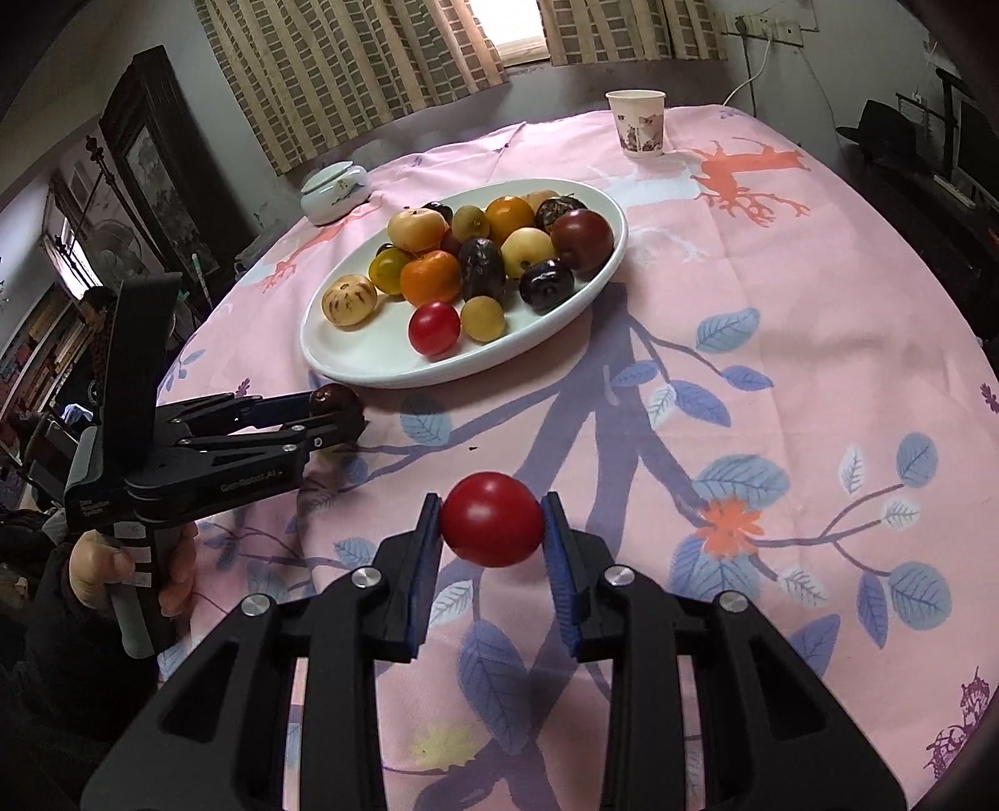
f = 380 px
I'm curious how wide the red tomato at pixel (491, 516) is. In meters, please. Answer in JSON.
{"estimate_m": 0.031}
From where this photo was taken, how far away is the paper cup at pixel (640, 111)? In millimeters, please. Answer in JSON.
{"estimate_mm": 313}
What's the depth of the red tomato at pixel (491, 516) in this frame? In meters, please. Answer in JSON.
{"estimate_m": 0.105}
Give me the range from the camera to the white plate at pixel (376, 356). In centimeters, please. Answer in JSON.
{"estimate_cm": 25.4}
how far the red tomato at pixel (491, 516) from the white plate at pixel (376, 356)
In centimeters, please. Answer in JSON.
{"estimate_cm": 18.2}
